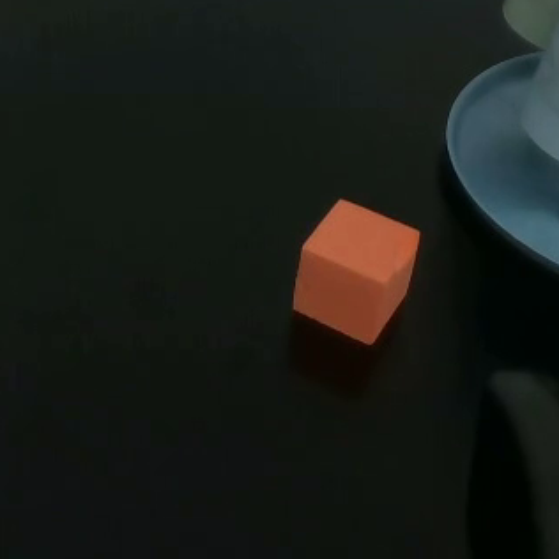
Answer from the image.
> Does the left side of the frame lie nearer to the stand located at (503, 200) than the right side does?
no
> To bring the stand located at (503, 200) to the middle of the view, should the image content be dragged right or left?
left
